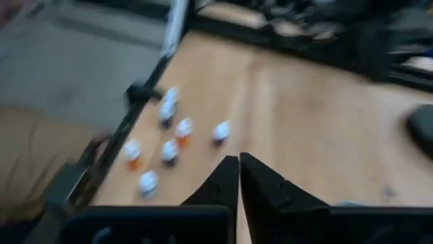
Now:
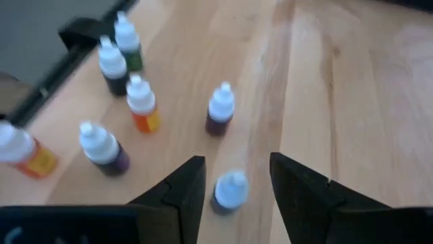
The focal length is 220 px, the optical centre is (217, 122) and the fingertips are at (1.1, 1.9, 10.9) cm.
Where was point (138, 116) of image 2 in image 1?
[179, 138]
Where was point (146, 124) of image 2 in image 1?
[184, 142]
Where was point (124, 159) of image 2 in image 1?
[176, 159]
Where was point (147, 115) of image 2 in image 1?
[185, 137]
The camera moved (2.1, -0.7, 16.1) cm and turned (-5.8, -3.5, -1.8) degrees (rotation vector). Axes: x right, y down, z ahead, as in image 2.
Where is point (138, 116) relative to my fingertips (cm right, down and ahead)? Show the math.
Same point in image 1: (179, 138)
Lens distortion: small
With the camera's turn undone = (179, 138) rotated by (5.8, 3.5, 1.8) degrees = (193, 115)
Shift in x = 193 - 138 = 55 px
Pixels from centre = 193 - 217 = -24 px
Depth = (focal length * move right - pixels from centre * move ahead) / shift = (220 * 2.1 - (-24) * 16.1) / 55 = (462 - (-386.4)) / 55 = 848.4 / 55 = 15.4 cm
Right of the camera = (x - centre x) * depth / focal length = (138 - 217) * 15.4 / 220 = -5.5 cm
Down from the camera = (y - centre y) * depth / focal length = (116 - 122) * 15.4 / 220 = -0.4 cm
From the fingertips = (right, down, depth) - fingertips = (-5.5, -0.4, 15.4) - (1.1, 1.9, 10.9) = (-6.6, -2.3, 4.5) cm
Between the fingers? no
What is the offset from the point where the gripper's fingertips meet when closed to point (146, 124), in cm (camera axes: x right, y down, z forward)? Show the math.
Same point in image 1: (184, 142)
Lens distortion: small
With the camera's turn undone = (184, 142) rotated by (5.8, 3.5, 1.8) degrees = (197, 119)
Shift in x = 197 - 146 = 51 px
Pixels from centre = 197 - 217 = -20 px
Depth = (focal length * move right - pixels from centre * move ahead) / shift = (220 * 2.1 - (-20) * 16.1) / 51 = (462 - (-322)) / 51 = 784 / 51 = 15.4 cm
Right of the camera = (x - centre x) * depth / focal length = (146 - 217) * 15.4 / 220 = -5.0 cm
Down from the camera = (y - centre y) * depth / focal length = (124 - 122) * 15.4 / 220 = 0.1 cm
From the fingertips = (right, down, depth) - fingertips = (-5.0, 0.1, 15.4) - (1.1, 1.9, 10.9) = (-6.1, -1.8, 4.5) cm
Between the fingers? no
